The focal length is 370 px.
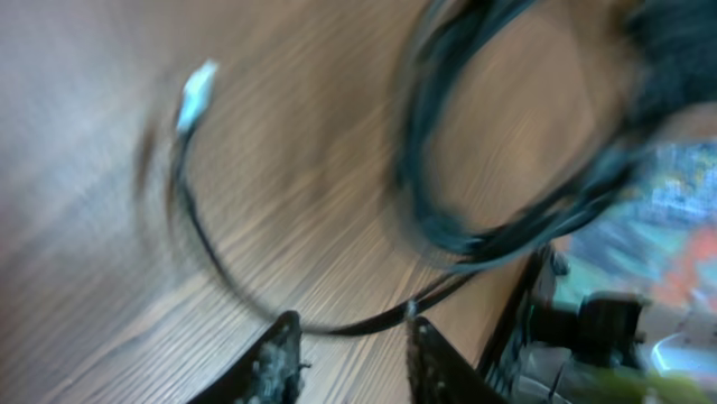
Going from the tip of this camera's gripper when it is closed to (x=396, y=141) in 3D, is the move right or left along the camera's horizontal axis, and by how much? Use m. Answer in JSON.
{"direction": "right", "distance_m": 0.041}

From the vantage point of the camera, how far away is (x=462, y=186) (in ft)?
1.574

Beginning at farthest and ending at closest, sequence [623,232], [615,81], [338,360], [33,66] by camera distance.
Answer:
[623,232] > [615,81] > [338,360] > [33,66]

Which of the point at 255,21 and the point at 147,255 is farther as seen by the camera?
the point at 255,21

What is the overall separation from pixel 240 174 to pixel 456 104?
0.309 metres

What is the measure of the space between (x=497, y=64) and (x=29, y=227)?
570mm

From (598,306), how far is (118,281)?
20.39 inches

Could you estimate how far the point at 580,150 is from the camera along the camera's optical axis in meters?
0.776

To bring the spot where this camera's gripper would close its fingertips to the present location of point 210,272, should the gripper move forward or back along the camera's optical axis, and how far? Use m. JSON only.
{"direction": "forward", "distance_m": 0.171}

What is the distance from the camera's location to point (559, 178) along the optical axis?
69.7 cm

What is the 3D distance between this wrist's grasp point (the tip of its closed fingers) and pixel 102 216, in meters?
0.205

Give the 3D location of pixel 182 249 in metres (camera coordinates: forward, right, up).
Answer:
(0.253, -0.124, -0.033)

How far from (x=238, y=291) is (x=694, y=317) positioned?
1.571 ft

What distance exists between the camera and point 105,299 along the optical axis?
0.735 ft

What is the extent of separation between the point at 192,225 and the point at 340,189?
0.448ft

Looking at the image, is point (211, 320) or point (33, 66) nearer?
point (33, 66)

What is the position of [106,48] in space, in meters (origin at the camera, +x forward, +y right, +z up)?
(0.226, -0.158, 0.096)

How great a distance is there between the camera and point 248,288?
0.936ft

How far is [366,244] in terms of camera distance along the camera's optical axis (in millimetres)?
368

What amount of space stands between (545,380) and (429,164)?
335mm

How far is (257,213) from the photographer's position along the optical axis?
0.291 metres

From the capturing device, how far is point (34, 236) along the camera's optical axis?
0.202 meters

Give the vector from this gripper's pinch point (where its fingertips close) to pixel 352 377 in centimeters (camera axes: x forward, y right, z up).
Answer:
(25.9, -0.6, -13.7)

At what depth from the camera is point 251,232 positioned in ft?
0.943

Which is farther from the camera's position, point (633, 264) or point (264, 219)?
point (633, 264)

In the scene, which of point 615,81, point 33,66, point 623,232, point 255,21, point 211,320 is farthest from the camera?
point 623,232

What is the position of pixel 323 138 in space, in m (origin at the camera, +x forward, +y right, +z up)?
(0.334, -0.033, 0.059)
